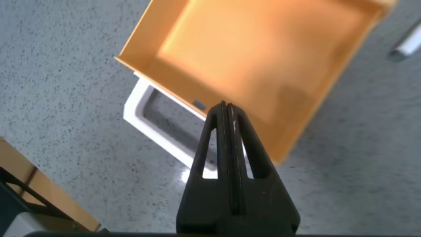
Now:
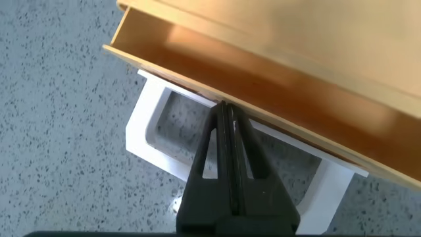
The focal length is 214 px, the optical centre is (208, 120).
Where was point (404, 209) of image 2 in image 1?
[356, 92]
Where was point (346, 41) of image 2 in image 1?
out of view
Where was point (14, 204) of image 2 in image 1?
[87, 78]
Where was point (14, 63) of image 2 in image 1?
out of view
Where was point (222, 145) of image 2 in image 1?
on the gripper
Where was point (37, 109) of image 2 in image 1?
[110, 14]
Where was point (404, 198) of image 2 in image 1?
[357, 86]
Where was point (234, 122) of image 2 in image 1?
on the gripper
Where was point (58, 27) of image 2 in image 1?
out of view
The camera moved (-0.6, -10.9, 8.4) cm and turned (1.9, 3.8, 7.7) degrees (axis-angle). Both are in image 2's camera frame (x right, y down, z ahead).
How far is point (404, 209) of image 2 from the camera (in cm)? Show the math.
Same point in image 1: (356, 92)
Lens distortion: small
With the camera's turn undone = (356, 92) rotated by (-1.9, -3.8, -7.7) degrees = (331, 82)
Disparity in y = 82 − 209 = -127 px
Pixels from centre = 82 − 120 = -38 px
Depth = (focal length × move down − pixels from centre × move ahead) / disparity = (214 × (-10.9) − (-38) × 8.4) / (-127) = (-2332.6 − (-319.2)) / (-127) = -2013.4 / (-127) = 15.9 cm
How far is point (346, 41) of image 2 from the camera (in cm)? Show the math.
Same point in image 1: out of view, so can't triangulate
Depth by eye ≈ 10.5 cm
